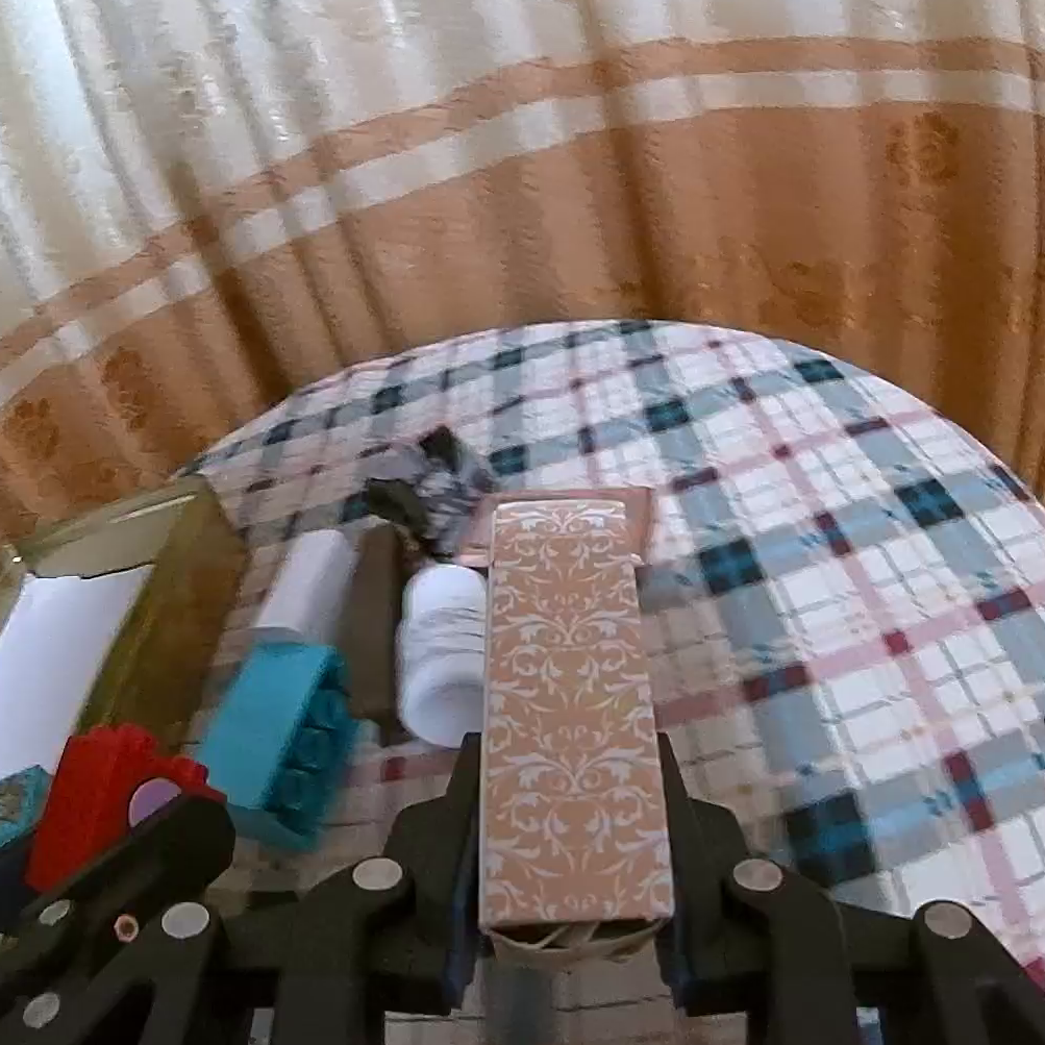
**please estimate depth for the long pink patterned box at pixel (572, 773)
Round it.**
0.08 m.

**Across, is the long pink patterned box at pixel (572, 773) bigger than 0.06 m? Return a boolean.**
False

